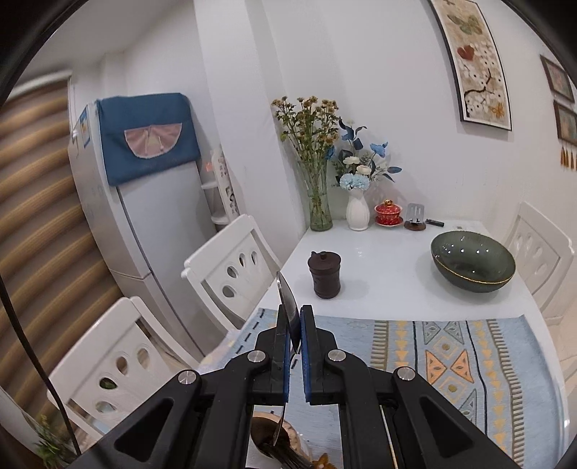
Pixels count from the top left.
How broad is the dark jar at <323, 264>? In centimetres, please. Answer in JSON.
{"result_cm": 6}
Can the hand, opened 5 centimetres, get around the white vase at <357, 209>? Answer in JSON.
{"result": false}
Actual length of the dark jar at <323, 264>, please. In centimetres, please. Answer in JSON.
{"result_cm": 12}
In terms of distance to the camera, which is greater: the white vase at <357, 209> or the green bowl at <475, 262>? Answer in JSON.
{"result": "white vase"}
